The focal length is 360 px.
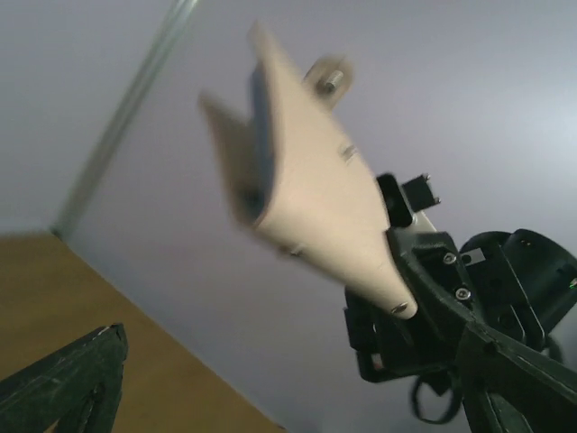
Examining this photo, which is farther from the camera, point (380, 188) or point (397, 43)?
point (397, 43)

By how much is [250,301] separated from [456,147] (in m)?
0.48

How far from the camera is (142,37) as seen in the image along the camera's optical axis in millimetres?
691

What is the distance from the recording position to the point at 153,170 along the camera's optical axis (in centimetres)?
76.0

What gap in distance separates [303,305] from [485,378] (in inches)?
24.30

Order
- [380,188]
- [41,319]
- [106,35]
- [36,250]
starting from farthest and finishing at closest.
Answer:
1. [36,250]
2. [106,35]
3. [41,319]
4. [380,188]

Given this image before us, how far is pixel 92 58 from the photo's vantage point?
628mm

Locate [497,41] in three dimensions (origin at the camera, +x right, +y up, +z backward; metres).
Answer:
(0.363, 0.308, -0.605)

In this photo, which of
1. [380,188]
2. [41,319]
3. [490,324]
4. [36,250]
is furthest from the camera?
[36,250]

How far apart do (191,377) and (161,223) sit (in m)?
0.32

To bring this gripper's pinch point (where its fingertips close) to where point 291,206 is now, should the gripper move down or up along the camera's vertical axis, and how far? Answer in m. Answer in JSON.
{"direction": "up", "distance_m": 0.038}

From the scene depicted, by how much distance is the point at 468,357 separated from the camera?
87 millimetres

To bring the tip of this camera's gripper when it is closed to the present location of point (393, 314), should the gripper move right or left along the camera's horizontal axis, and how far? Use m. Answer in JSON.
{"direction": "right", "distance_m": 0.048}

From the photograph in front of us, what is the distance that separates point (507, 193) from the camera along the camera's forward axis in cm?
60.6

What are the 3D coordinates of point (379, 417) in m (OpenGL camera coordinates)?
(0.172, -0.368, -0.656)

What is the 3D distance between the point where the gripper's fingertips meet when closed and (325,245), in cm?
3.1

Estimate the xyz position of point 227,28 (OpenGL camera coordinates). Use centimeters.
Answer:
(-12.1, 38.9, -71.3)

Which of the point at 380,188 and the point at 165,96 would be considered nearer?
the point at 380,188

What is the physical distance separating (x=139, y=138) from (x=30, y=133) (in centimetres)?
20.3

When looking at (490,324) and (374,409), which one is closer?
(490,324)

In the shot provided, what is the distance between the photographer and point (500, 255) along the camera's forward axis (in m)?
0.20

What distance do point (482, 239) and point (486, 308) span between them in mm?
45

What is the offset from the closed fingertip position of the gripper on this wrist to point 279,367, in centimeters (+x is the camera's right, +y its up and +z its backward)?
(-1.7, -25.6, -60.0)

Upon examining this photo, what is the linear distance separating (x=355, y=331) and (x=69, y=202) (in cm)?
76.8

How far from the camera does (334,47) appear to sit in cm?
66.7

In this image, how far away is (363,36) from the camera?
656 millimetres

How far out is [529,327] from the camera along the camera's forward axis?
180 mm
